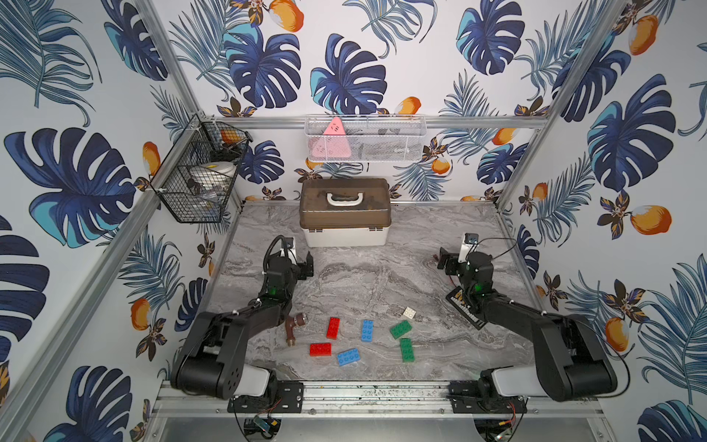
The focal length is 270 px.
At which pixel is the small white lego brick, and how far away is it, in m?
(409, 312), 0.903 m
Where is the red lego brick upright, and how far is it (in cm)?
(334, 322), 88.1 cm
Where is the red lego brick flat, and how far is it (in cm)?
(315, 348), 83.2 cm
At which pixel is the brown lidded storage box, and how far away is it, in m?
(345, 215), 0.955 m
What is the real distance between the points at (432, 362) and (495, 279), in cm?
39.5
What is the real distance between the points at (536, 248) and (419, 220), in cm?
44.6
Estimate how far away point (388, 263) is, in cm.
104.1
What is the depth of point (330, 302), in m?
0.95
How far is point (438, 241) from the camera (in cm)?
111.3
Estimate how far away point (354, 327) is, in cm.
88.9
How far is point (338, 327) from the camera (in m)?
0.89
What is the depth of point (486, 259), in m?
0.71
